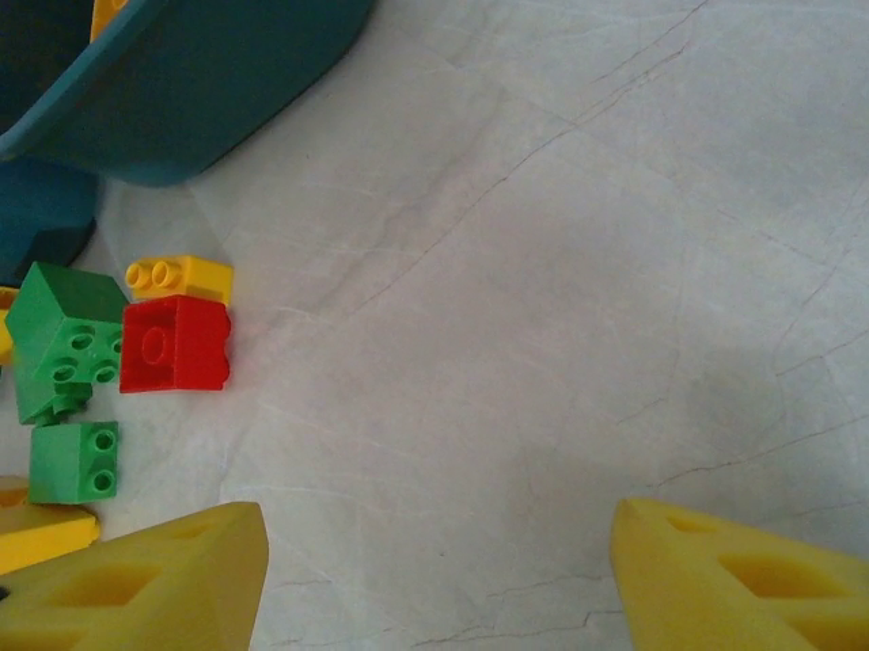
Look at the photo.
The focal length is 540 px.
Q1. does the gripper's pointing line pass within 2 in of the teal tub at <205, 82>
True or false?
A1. False.

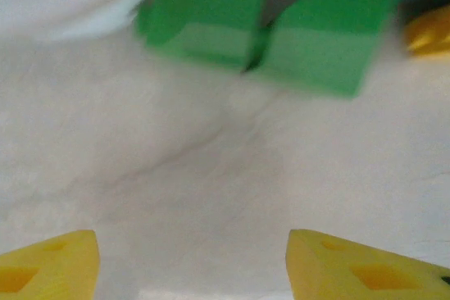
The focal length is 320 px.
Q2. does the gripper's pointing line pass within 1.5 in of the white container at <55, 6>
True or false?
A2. False.

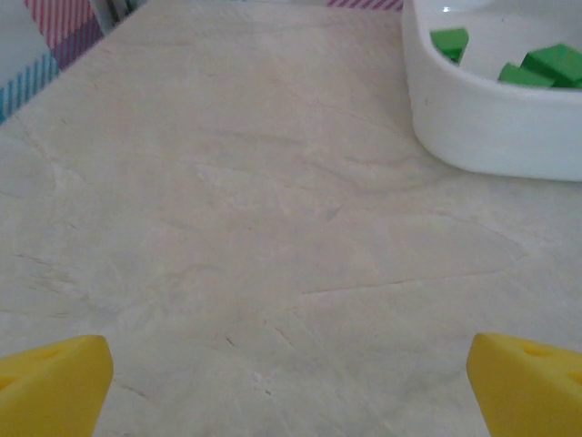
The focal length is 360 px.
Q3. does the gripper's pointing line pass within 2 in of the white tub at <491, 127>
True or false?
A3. False.

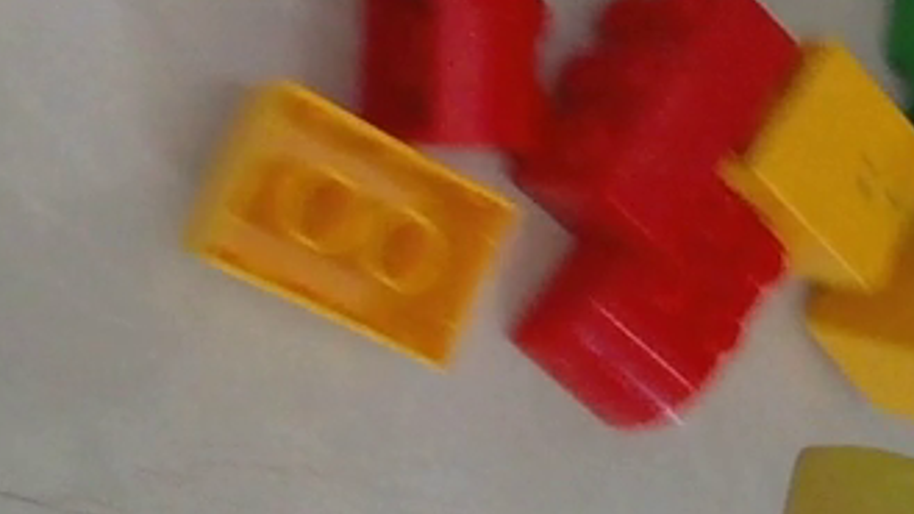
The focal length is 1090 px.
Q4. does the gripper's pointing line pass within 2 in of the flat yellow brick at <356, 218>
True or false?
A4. True.

